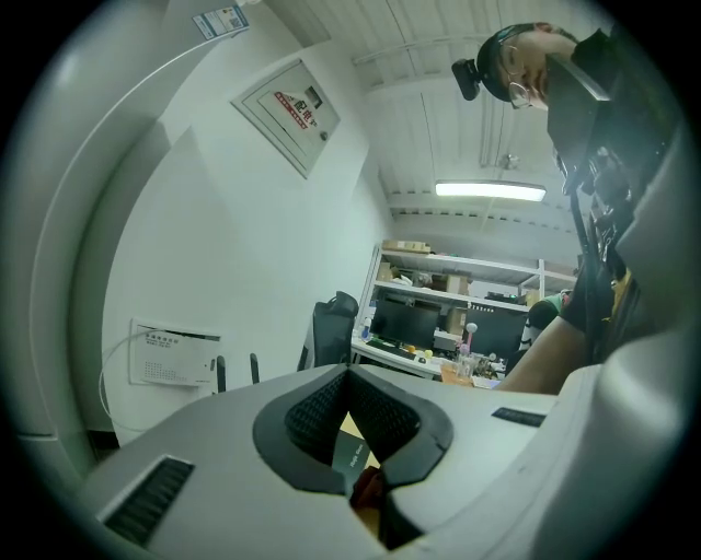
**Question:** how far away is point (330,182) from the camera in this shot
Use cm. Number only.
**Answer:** 87.9

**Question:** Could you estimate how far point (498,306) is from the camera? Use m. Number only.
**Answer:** 1.252

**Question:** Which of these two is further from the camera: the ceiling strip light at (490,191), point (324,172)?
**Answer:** ceiling strip light at (490,191)

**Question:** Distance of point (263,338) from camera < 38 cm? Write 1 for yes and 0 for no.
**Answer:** 0

